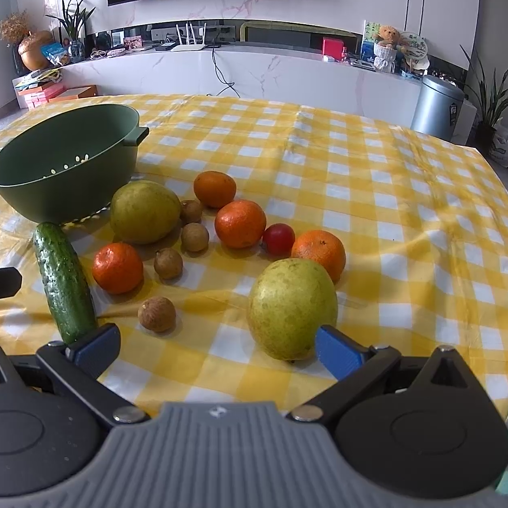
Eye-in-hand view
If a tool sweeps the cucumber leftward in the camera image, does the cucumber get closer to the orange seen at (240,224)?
no

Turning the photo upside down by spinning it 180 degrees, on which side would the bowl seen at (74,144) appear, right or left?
right

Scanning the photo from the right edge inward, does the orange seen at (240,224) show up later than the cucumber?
no

